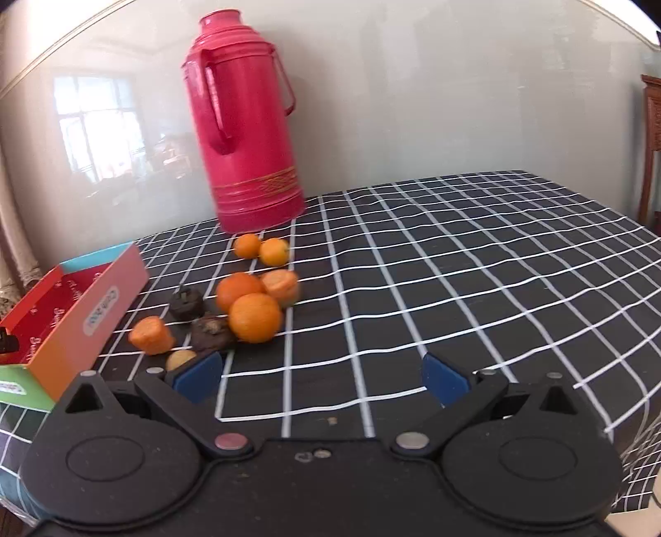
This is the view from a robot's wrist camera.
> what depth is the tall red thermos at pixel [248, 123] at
approximately 373 millimetres
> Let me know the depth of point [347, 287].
approximately 275 millimetres
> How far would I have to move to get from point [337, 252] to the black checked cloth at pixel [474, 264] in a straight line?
approximately 148 millimetres
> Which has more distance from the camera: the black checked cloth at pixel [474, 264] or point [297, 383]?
the black checked cloth at pixel [474, 264]
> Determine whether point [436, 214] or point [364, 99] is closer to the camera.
point [436, 214]
